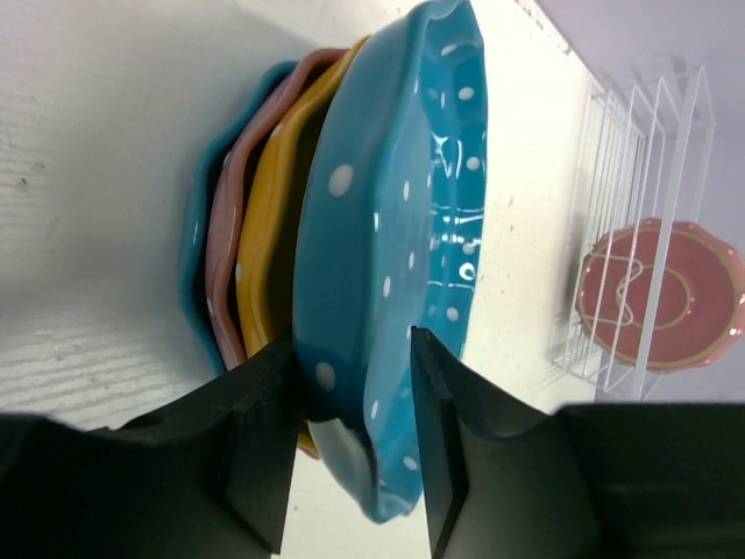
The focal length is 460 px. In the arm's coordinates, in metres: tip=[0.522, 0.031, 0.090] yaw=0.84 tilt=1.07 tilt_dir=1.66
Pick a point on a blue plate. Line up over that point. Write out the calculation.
Blue plate: pixel (192, 297)
Going straight down, the gripper lands at: (216, 301)
Gap right in the image ≈ -0.017 m
Gap up in the image ≈ 0.005 m
Image right, in the arm's axes = (cos(yaw), sin(yaw)) = (cos(0.84), sin(0.84)) = (0.667, 0.745)
Image up, in the arm's axes = (-sin(yaw), cos(yaw)) = (-0.745, 0.667)
Move = gap right × image right + gap up × image up = -0.017 × (0.667, 0.745) + 0.005 × (-0.745, 0.667) = (-0.015, -0.009) m
Target = tip + move = (0.522, 0.031) + (-0.015, -0.009) = (0.507, 0.022) m
Distance to move = √((-0.015)² + (-0.009)²) = 0.017 m
Lined up before the move (within 0.02 m)? 0.017 < 0.02, so yes
